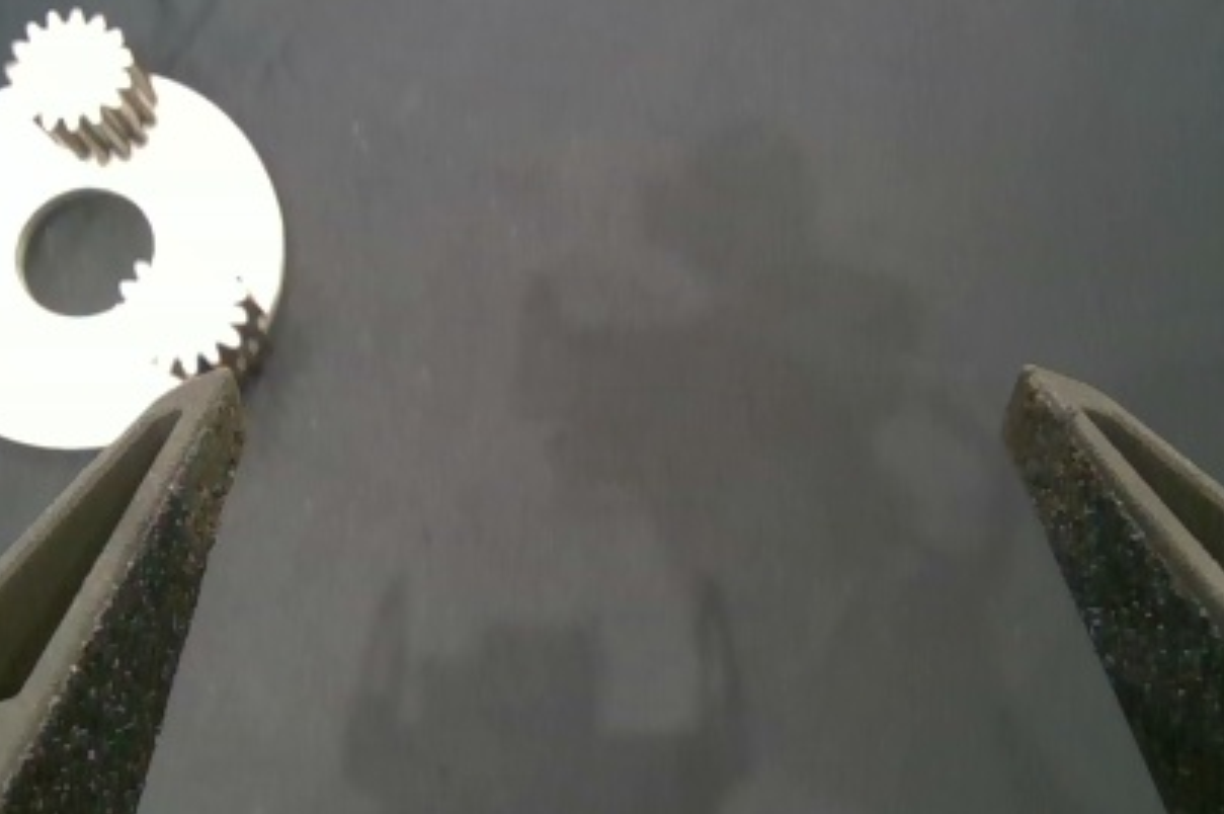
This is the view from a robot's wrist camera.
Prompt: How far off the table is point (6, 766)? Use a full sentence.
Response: Point (6, 766) is 10.4 inches above the table.

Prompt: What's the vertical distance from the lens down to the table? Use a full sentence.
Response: The lens's height over the table is 13.3 inches.

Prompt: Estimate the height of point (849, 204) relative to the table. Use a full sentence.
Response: Point (849, 204) is 0.0 inches above the table.

